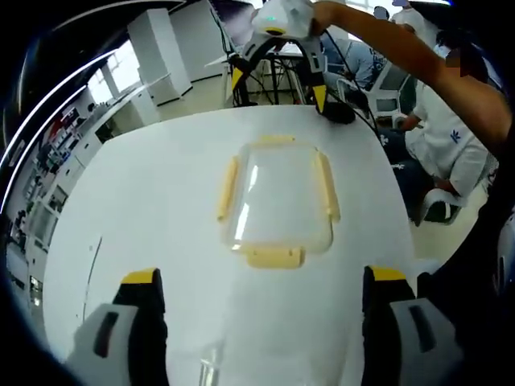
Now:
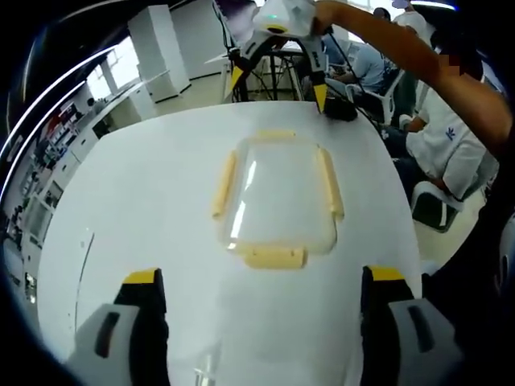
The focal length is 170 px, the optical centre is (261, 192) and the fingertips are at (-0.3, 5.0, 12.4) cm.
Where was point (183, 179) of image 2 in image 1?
[188, 184]
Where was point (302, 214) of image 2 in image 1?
[300, 216]
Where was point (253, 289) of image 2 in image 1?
[256, 287]
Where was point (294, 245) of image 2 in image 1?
[292, 246]
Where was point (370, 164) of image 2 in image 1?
[369, 168]
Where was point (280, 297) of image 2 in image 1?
[279, 294]
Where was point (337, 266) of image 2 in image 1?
[333, 265]
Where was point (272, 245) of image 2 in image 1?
[271, 246]
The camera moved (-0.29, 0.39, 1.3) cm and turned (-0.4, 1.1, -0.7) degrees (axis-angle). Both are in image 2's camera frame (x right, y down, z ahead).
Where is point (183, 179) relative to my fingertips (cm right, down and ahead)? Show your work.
In image 1: (188, 184)
Lens distortion: small
Without the rotation = (188, 184) rotated by (0.4, -1.1, 0.7) degrees = (184, 182)
Disparity in y = 182 − 179 = 3 px, too small to triangulate
Depth ≈ 26.7 cm
Right of the camera ≈ -13.2 cm
Down from the camera ≈ -2.2 cm
From the fingertips = (right, down, depth) − fingertips = (-13.2, -2.2, 26.7) − (-0.3, 5.0, 12.4) = (-12.9, -7.2, 14.3) cm
Between the fingers? no
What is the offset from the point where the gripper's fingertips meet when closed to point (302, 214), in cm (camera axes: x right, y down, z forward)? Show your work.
In image 1: (300, 216)
Lens distortion: small
Without the rotation = (300, 216) rotated by (0.4, -1.1, 0.7) degrees = (296, 215)
Disparity in x = 296 − 302 = -6 px, too small to triangulate
Depth ≈ 20.3 cm
Right of the camera = (x − centre x) × depth / focal length = (302 − 261) × 20.3 / 170 = 4.9 cm
Down from the camera = (y − centre y) × depth / focal length = (214 − 192) × 20.3 / 170 = 2.6 cm
From the fingertips = (right, down, depth) − fingertips = (4.9, 2.6, 20.3) − (-0.3, 5.0, 12.4) = (5.2, -2.4, 7.9) cm
Between the fingers? no
